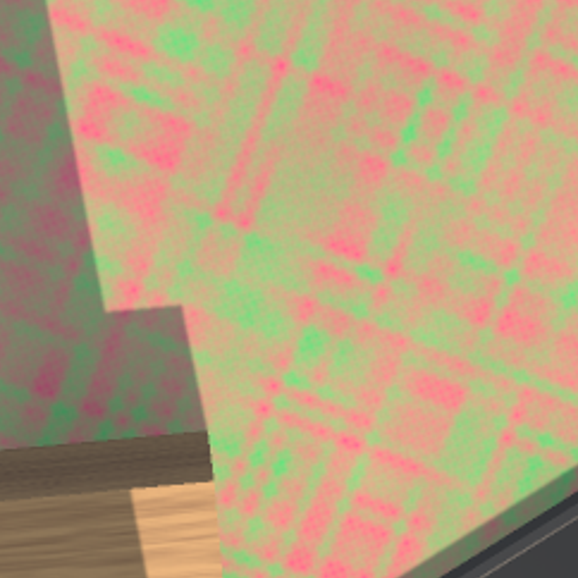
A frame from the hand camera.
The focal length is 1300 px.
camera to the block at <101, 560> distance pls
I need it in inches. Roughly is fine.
9
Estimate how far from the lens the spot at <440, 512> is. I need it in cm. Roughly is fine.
26
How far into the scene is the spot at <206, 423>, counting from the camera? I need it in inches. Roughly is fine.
10
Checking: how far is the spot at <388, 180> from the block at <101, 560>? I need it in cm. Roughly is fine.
9
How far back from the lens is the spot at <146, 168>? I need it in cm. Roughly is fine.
24
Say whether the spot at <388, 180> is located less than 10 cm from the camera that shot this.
no
